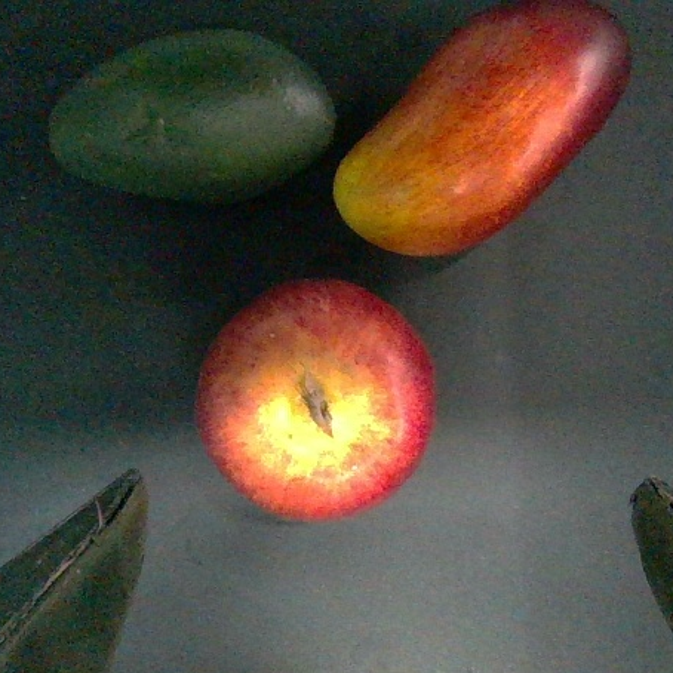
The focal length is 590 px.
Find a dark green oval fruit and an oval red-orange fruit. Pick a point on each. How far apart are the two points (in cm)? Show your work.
Dark green oval fruit: at (191, 116), depth ≈ 19.0 cm
Oval red-orange fruit: at (482, 125), depth ≈ 19.5 cm
Difference across the image ≈ 9.5 cm
Depth difference = 19.5 - 19.0 = 0.5 cm
Straight-line distance = sqrt(difference across the image^2 + depth difference^2) = sqrt(9.5^2 + 0.5^2) = 9.5 cm
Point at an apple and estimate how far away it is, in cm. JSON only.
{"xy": [316, 400], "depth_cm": 16.4}
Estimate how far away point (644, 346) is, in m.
0.247
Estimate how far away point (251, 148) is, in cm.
20.0
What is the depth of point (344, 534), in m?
0.228
